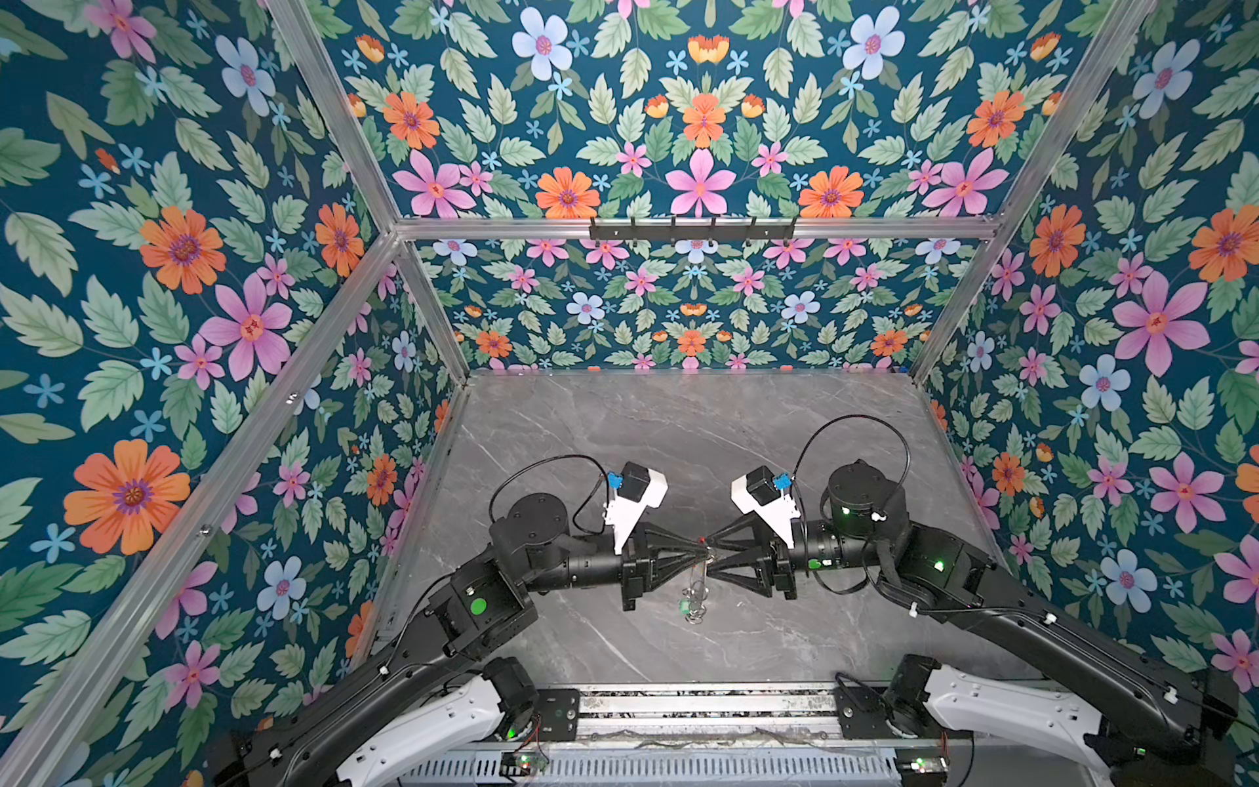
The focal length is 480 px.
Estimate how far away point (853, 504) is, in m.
0.474
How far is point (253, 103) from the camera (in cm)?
65.9
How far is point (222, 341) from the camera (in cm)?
61.2
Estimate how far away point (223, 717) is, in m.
0.616
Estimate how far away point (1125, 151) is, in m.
0.715
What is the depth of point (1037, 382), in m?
0.887
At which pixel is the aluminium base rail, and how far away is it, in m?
(765, 735), 0.737 m
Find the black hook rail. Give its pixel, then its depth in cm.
(671, 230), 94.1 cm
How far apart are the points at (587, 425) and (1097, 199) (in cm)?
101.0
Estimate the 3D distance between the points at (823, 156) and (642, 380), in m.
0.618
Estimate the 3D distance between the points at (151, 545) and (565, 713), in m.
0.567
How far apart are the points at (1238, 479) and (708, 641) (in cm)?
73.6
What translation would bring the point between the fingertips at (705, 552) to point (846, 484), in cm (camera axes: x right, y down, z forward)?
14.1, -8.6, -5.9
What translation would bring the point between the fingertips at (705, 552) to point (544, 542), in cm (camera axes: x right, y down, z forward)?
-15.9, -3.9, -10.6
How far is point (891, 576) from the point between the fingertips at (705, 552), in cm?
19.6
